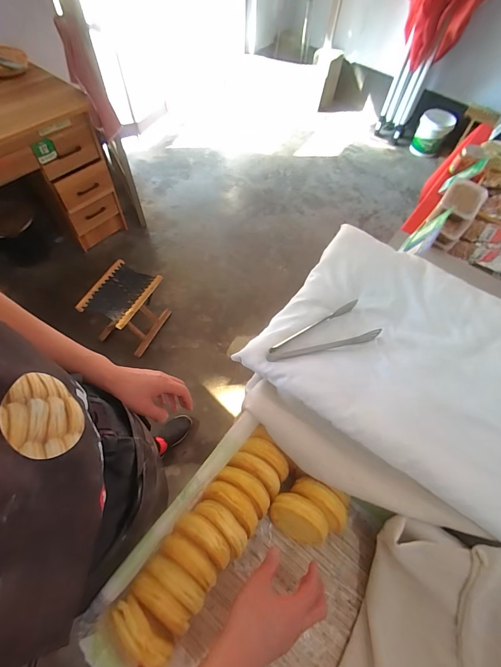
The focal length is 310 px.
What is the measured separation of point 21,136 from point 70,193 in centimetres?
29.4

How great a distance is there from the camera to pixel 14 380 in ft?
0.891

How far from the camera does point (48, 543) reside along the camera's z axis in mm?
244

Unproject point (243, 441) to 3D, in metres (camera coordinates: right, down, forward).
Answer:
(-0.012, 0.193, 0.556)

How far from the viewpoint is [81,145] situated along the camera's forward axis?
1611 millimetres

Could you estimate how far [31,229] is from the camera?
183.8 cm

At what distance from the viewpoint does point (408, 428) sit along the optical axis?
535mm

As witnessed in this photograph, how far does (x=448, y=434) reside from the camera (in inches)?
21.05

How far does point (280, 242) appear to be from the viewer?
200.3cm

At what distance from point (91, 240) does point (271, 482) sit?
78.08 inches

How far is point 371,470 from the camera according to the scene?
0.515 metres

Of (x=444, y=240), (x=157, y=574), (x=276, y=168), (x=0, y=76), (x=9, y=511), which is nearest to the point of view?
(x=9, y=511)

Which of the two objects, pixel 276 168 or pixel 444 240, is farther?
pixel 276 168

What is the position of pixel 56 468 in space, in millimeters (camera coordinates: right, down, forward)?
(-174, 121, 280)

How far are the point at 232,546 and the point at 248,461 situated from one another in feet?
0.414

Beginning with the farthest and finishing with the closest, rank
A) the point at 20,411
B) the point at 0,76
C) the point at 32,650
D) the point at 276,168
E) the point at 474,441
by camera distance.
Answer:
the point at 276,168 → the point at 0,76 → the point at 474,441 → the point at 20,411 → the point at 32,650

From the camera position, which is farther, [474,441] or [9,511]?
[474,441]

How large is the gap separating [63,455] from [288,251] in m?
1.848

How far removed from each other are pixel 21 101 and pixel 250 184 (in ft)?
5.158

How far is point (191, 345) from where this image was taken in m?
1.739

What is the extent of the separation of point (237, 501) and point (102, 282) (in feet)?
4.348

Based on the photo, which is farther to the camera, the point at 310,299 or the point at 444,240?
the point at 444,240

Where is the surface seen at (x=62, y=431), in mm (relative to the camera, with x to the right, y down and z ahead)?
(-180, 94, 298)
